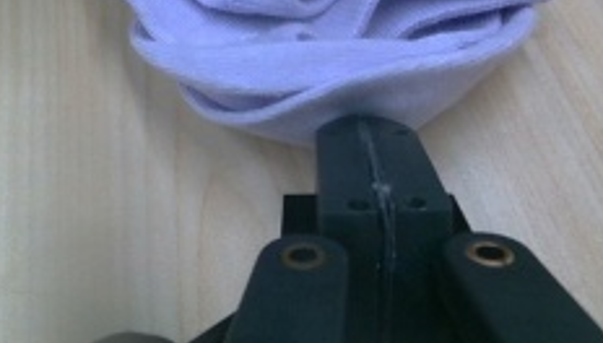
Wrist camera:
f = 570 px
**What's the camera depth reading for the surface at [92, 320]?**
Around 0.109 metres.

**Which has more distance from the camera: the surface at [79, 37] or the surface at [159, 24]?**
The surface at [79, 37].

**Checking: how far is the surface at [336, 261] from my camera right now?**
Around 0.065 metres.

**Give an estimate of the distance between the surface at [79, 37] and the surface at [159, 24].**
Around 0.048 metres.

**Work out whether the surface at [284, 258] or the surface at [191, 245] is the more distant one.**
The surface at [191, 245].

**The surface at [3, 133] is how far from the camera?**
Around 0.127 metres.

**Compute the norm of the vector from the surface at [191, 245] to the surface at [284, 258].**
Around 0.050 metres.

